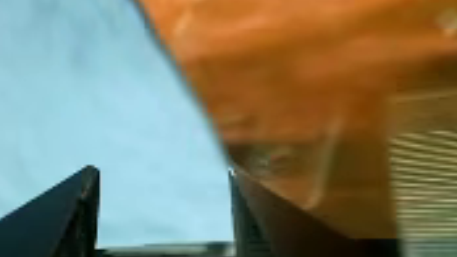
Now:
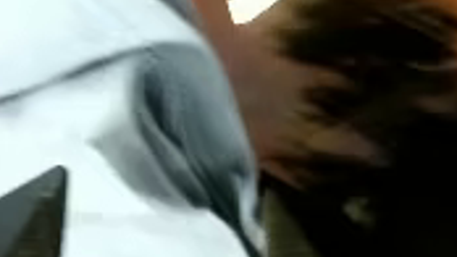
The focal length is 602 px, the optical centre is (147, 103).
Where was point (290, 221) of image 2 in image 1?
on the gripper
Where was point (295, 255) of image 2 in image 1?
on the gripper
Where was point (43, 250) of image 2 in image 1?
on the gripper
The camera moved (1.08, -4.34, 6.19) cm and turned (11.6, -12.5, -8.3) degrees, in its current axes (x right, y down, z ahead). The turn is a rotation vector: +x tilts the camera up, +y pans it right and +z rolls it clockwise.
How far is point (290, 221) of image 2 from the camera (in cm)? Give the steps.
In image 1: it moves with the camera, so can't triangulate
Depth ≈ 13.6 cm
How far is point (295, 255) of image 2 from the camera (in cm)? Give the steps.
In image 1: it moves with the camera, so can't triangulate
Depth ≈ 13.4 cm
